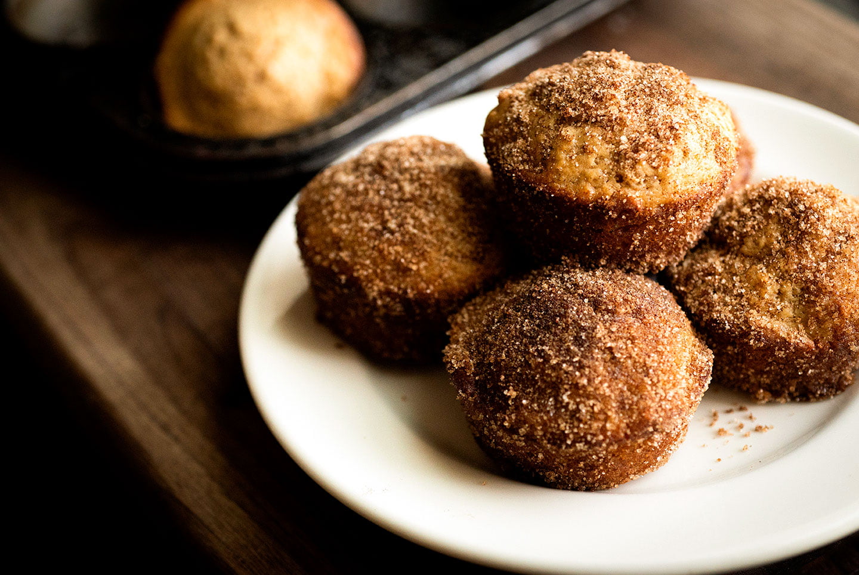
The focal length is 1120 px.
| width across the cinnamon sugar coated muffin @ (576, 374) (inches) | 3 |
